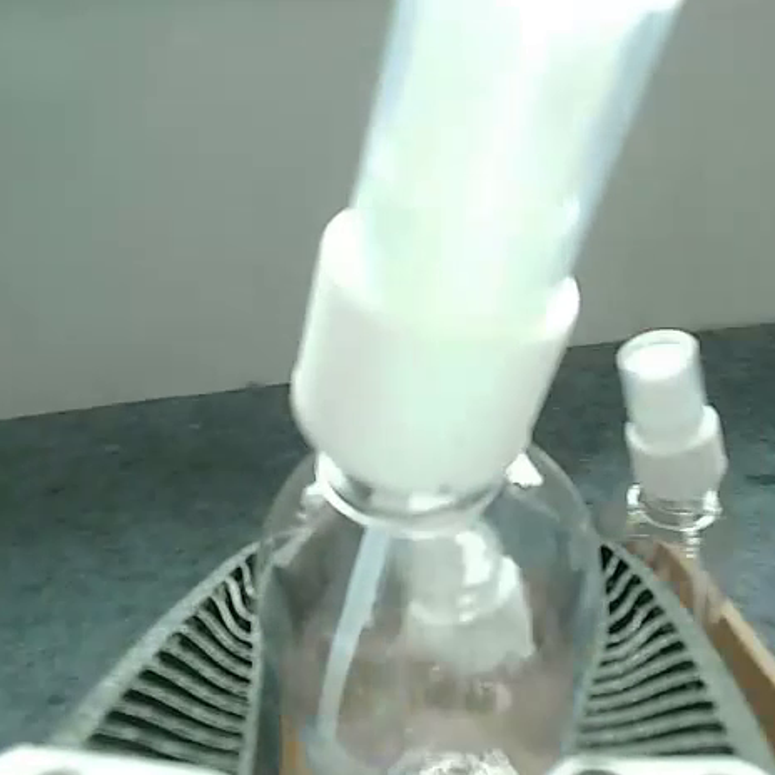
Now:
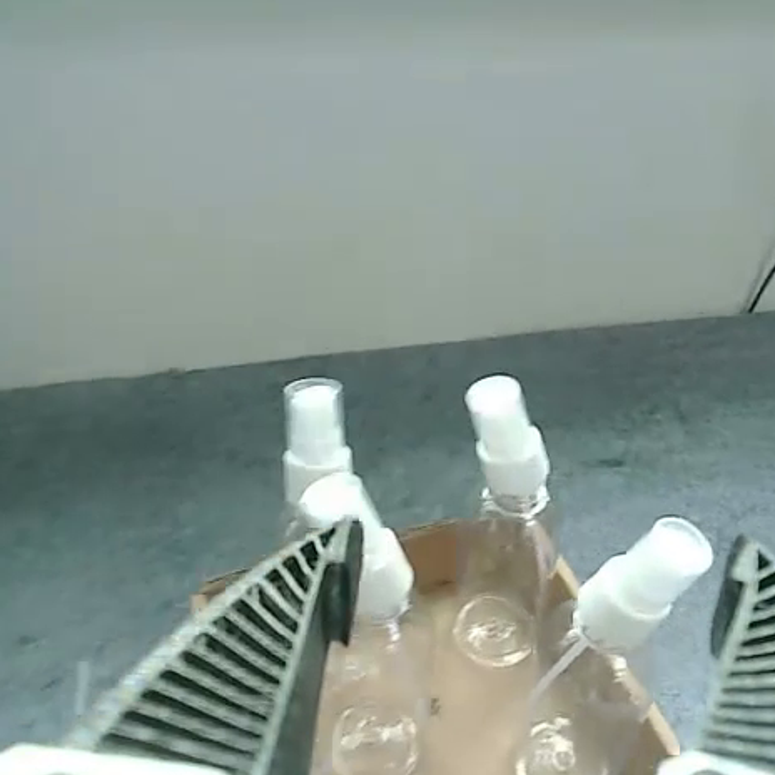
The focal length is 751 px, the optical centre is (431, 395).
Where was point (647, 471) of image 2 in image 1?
out of view
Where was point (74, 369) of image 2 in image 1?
[156, 385]
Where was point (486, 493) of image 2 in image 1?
[635, 498]
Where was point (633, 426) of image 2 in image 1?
out of view
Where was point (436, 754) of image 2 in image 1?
out of view
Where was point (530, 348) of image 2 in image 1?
hidden
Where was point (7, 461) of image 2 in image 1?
[83, 481]
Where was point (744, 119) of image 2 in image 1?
out of view
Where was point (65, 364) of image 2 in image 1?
[148, 379]
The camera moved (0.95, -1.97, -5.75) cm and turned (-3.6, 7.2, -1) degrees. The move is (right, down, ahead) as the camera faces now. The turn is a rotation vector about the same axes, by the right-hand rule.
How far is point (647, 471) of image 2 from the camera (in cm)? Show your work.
Same point in image 1: out of view, so can't triangulate
Depth by eye ≈ 43.7 cm
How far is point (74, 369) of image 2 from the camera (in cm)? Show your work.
Same point in image 1: (156, 385)
Lens distortion: small
Without the rotation = (156, 385) rotated by (3.6, -7.2, 1) degrees = (43, 330)
Parallax in y = 330 - 369 = -39 px
Pixels from centre = 330 - 395 = -65 px
Depth = (focal length · move down - pixels from centre · move ahead) / parallax = (751 · (-1.97) - (-65) · (-5.75)) / (-39) = (-1479.47 - 373.75) / (-39) = -1853.22 / (-39) = 47.5 cm
